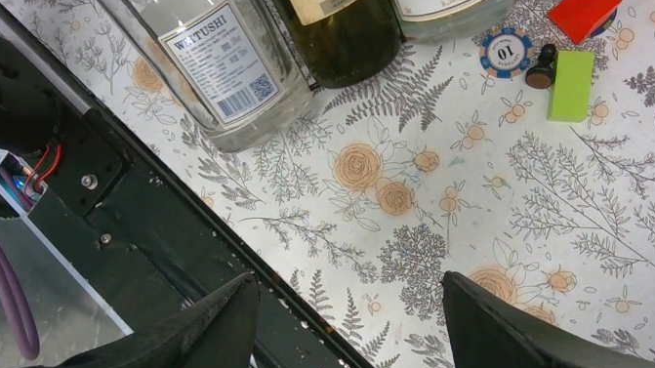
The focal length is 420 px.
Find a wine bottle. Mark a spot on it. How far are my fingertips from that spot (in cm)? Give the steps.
Where the fingertips would meet: pixel (350, 281), depth ≈ 14.9 cm
Wine bottle: pixel (341, 21), depth ≈ 28.0 cm
Ahead = object depth - fingertip depth = 28.0 - 14.9 = 13.1 cm
Right of the fingertips ≈ -0.7 cm
Down from the fingertips ≈ -15.6 cm
Straight-line distance = sqrt(ahead^2 + right^2 + down^2) = sqrt(13.1^2 + (-0.7)^2 + (-15.6)^2) = 20.4 cm
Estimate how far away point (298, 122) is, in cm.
36.4
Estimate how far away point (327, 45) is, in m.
0.292
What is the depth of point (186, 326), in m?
0.094
